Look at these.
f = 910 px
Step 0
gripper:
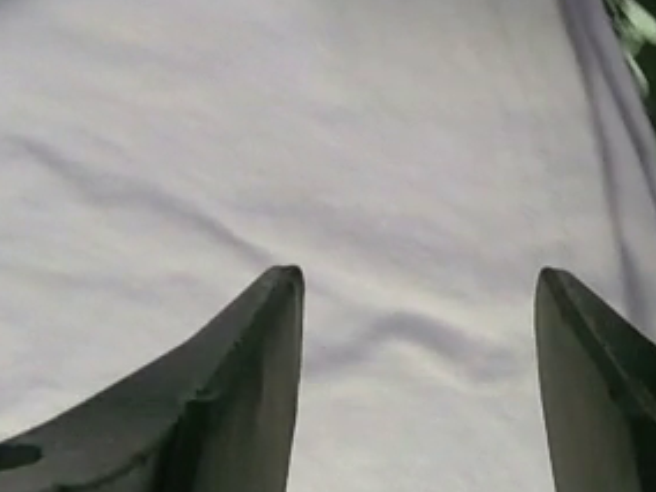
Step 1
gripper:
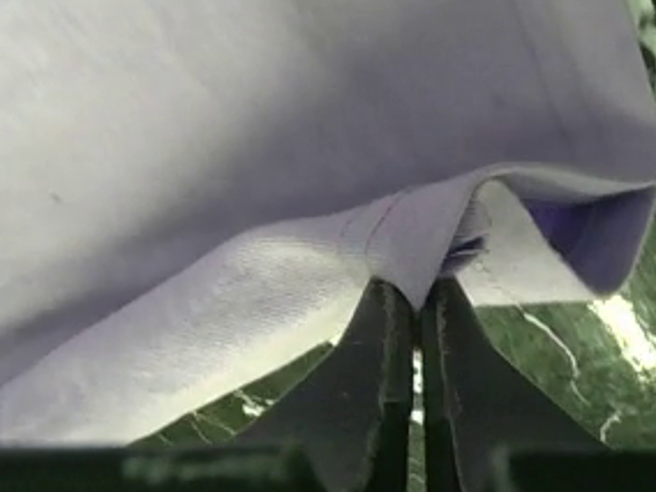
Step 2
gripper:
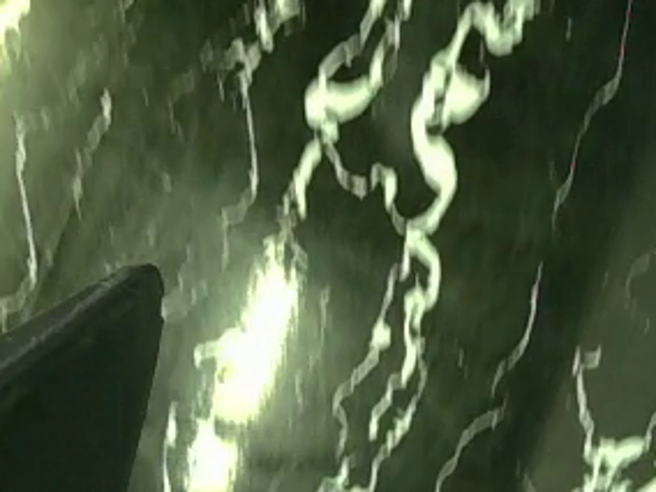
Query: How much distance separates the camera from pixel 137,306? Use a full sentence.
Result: The distance between the lens and pixel 137,306 is 5.6 inches.
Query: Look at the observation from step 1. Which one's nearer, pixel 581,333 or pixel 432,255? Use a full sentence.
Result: Of pixel 581,333 and pixel 432,255, the one in front from the camera's view is pixel 432,255.
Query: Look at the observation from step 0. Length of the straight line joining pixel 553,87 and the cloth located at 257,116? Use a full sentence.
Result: The real-world distance between pixel 553,87 and the cloth located at 257,116 is approximately 2.9 inches.
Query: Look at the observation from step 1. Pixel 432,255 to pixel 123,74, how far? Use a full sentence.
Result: The distance separating pixel 432,255 and pixel 123,74 is roughly 3.5 inches.
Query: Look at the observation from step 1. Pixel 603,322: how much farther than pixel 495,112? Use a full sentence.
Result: The range offset of pixel 603,322 beyond pixel 495,112 is 1.9 inches.
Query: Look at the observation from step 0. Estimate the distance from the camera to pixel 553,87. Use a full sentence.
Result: Pixel 553,87 is at a depth of 7.6 inches.
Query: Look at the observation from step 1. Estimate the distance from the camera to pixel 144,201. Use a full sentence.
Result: The photo places pixel 144,201 at a depth of 8.7 inches.
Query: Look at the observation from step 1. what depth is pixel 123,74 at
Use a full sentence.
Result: The z-distance from the camera to pixel 123,74 is 7.6 inches.
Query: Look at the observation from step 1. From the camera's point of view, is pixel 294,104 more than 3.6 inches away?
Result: Yes.
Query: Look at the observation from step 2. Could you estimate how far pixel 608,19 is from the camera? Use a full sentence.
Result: Pixel 608,19 is at a depth of 13.1 inches.
